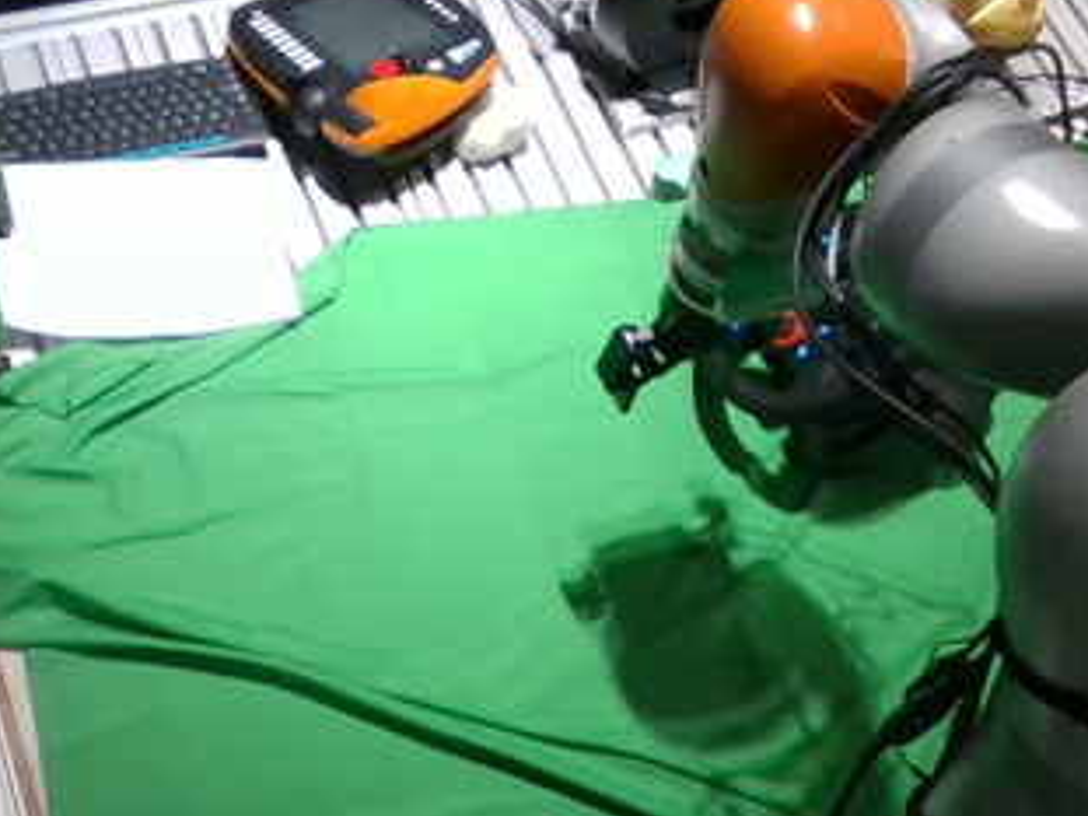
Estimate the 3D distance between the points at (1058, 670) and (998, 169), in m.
0.264
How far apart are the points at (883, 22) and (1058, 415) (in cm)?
34.6
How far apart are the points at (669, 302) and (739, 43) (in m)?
0.271
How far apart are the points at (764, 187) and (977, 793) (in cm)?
40.7
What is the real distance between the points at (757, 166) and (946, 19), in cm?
14.7
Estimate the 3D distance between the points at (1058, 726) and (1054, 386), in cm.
18.1
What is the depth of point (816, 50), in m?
0.939
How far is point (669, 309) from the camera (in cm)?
121.4
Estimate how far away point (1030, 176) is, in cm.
82.6
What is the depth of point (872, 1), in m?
0.967
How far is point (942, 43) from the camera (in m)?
0.994
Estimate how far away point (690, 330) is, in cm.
120.9
